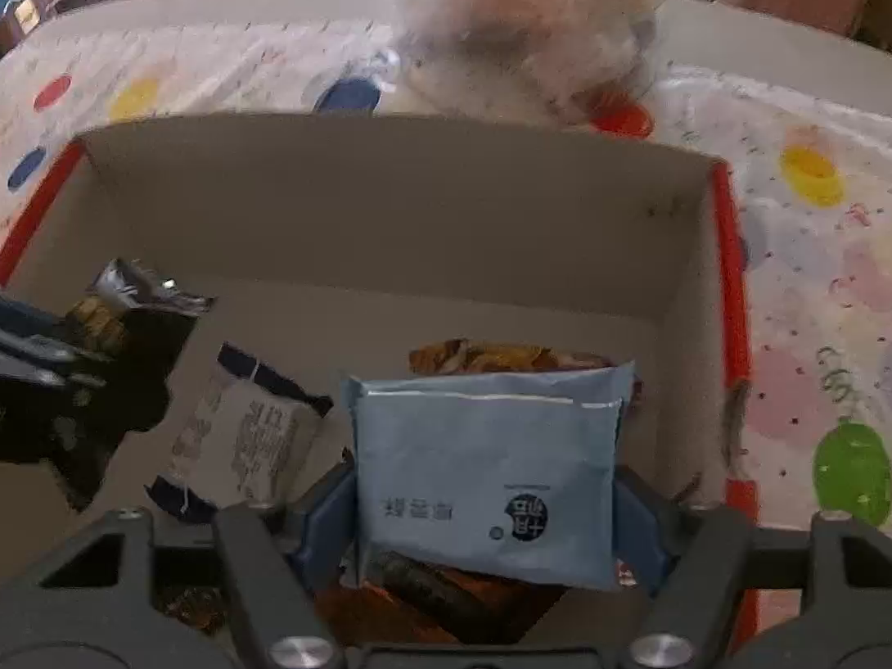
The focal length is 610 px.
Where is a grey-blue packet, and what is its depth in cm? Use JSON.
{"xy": [490, 473], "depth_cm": 13.5}
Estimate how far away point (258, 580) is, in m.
0.070
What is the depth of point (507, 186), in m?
0.231
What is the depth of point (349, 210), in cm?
25.5
